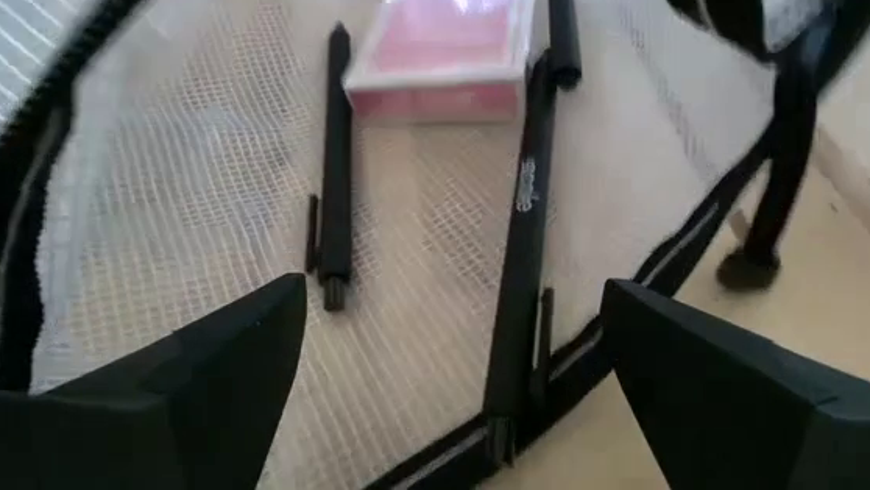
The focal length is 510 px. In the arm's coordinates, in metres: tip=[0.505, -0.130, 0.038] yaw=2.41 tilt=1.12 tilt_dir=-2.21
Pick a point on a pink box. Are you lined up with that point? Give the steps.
Pink box: pixel (435, 71)
Going straight down, the gripper lands at: (473, 371)
Gap right in the image ≈ -0.002 m
Gap up in the image ≈ 0.103 m
Image right, in the arm's axes = (cos(yaw), sin(yaw)) = (cos(2.41), sin(2.41)) = (-0.744, 0.668)
Image up, in the arm's axes = (-sin(yaw), cos(yaw)) = (-0.668, -0.744)
Move = gap right × image right + gap up × image up = -0.002 × (-0.744, 0.668) + 0.103 × (-0.668, -0.744) = (-0.067, -0.078) m
New position = tip + move = (0.505, -0.130) + (-0.067, -0.078) = (0.438, -0.208) m
Distance to move = √((-0.067)² + (-0.078)²) = 0.103 m
Lined up (within 0.02 m)? 0.103 ≥ 0.02, so no
